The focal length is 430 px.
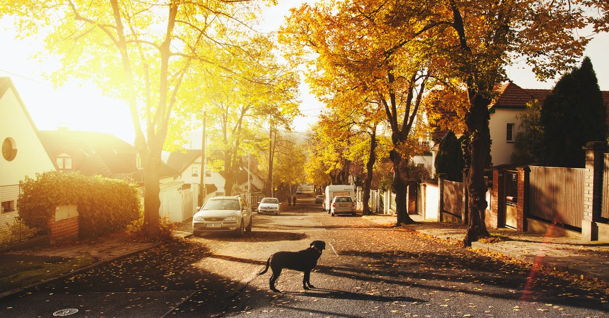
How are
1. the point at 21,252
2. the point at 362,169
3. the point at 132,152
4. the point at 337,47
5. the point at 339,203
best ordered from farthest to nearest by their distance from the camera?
1. the point at 362,169
2. the point at 132,152
3. the point at 339,203
4. the point at 337,47
5. the point at 21,252

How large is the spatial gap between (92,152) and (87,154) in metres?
0.50

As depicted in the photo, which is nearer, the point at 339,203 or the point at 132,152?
the point at 339,203

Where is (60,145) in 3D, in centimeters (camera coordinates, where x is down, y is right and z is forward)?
(-130, -2319, 4059)

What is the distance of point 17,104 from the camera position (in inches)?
796

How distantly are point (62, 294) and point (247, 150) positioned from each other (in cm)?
2880

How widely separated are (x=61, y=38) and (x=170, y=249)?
23.6ft

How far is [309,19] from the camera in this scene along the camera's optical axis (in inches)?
690

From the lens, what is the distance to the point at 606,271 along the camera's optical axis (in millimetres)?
7719

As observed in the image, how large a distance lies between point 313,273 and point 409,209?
24.0 m

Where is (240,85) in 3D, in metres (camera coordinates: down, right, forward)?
(-2.68, -2.32, 15.56)

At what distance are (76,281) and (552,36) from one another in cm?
1230

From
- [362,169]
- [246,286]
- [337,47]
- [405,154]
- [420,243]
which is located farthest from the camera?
[362,169]

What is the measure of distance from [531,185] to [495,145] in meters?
16.6

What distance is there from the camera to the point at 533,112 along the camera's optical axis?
82.4 feet

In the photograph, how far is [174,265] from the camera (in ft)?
33.1

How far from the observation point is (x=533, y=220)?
46.4ft

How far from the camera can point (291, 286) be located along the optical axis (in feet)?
23.6

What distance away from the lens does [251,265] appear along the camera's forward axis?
32.2 ft

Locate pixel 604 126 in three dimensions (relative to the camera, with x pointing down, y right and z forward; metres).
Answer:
(-1.41, 12.80, 18.20)

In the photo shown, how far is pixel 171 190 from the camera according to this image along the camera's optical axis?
944 inches

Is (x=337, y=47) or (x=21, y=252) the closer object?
(x=21, y=252)
